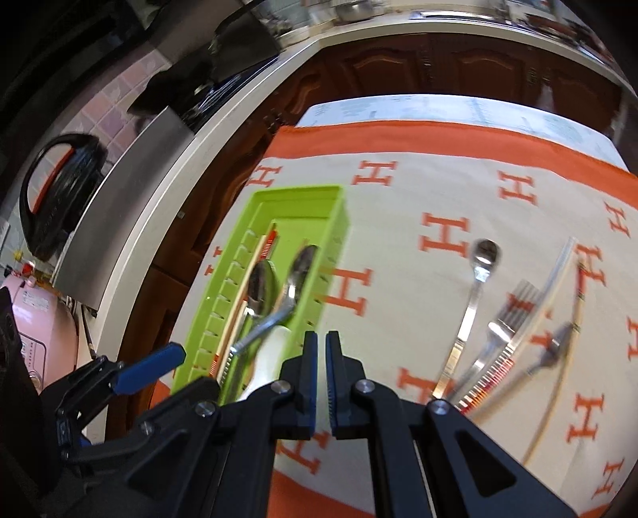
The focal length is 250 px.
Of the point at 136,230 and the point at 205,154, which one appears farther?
the point at 205,154

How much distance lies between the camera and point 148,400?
0.305 meters

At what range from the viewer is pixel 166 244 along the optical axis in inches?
12.89

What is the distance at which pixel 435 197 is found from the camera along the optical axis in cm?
22.9

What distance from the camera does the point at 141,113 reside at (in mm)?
433

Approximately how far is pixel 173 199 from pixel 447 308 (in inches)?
14.91

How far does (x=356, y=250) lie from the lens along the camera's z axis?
0.240 metres

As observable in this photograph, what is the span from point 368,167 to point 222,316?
251 mm

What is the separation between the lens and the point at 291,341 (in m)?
0.177

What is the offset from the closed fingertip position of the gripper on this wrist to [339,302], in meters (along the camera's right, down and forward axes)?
(0.017, -0.011, 0.093)

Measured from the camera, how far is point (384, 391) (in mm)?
76

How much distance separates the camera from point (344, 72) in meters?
0.625

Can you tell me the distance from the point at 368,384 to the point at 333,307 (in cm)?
14.3

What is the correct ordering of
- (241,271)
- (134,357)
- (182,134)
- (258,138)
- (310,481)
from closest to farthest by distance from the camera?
(310,481)
(241,271)
(134,357)
(182,134)
(258,138)

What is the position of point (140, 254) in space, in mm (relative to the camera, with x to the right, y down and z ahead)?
(-255, -28, 278)

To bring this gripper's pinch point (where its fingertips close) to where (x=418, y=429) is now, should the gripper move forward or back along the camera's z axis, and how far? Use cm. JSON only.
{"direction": "back", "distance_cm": 6.6}

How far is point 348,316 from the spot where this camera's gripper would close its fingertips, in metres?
0.088

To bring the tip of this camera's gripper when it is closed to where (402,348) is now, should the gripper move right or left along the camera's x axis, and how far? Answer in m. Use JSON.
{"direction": "right", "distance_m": 0.065}

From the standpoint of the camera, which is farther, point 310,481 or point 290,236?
point 290,236

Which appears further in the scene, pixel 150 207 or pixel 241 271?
pixel 150 207

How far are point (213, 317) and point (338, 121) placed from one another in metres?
0.373

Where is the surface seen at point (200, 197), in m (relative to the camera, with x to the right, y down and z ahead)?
(-0.205, -0.131, 0.366)

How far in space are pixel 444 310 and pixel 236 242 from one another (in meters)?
0.221

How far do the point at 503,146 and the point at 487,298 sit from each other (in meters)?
0.216

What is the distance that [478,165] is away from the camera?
0.223 metres

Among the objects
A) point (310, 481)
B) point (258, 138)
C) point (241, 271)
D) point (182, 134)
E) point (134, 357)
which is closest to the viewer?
point (310, 481)

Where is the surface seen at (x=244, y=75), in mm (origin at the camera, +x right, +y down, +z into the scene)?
(-226, -597, 522)
